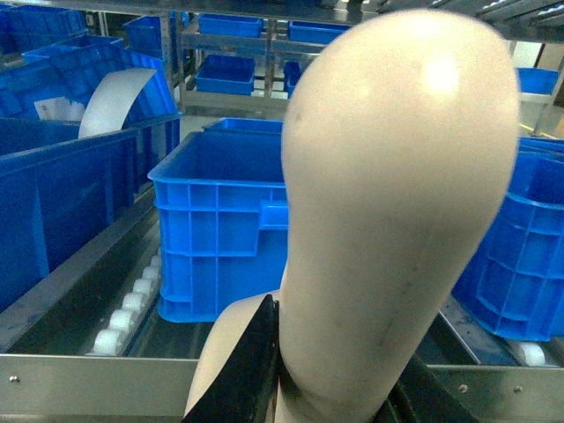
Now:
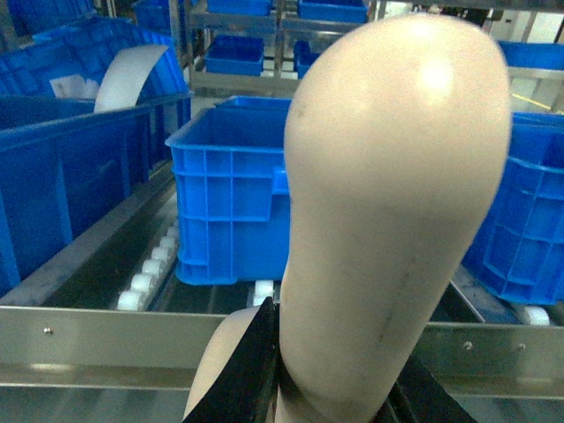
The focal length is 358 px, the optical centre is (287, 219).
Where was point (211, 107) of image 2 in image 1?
[200, 131]
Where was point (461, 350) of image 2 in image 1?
[457, 393]
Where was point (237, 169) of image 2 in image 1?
[223, 203]
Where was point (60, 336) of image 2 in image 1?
[27, 384]
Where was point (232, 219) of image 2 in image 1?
[217, 255]
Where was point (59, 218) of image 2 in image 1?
[33, 252]
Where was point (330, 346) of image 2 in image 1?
moved
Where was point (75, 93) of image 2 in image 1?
[59, 115]
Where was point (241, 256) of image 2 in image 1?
[227, 293]
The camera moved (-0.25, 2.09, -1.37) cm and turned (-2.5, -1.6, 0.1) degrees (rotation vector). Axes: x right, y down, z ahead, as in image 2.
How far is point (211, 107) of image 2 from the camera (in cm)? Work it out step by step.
Match in image 1: (200, 131)
Lens distortion: small
Corrected for the turn = (200, 131) rotated by (2.5, 1.6, -0.1) degrees = (209, 115)
Disparity in y = 115 - 107 = 8 px, too small to triangulate
Estimated depth ≈ 73.9 cm
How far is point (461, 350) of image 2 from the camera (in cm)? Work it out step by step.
Match in image 1: (457, 393)
Lens distortion: small
Corrected for the turn = (457, 393) rotated by (2.5, 1.6, -0.1) degrees = (466, 376)
Disparity in y = 376 - 350 = 26 px
Pixels from centre = 376 - 219 = 157 px
Depth = (focal length · move down - pixels from centre · move ahead) / disparity = (358 · 2.09 - 157 · (-1.37)) / 26 = (748.22 - (-215.09)) / 26 = 963.31 / 26 = 37.1 cm
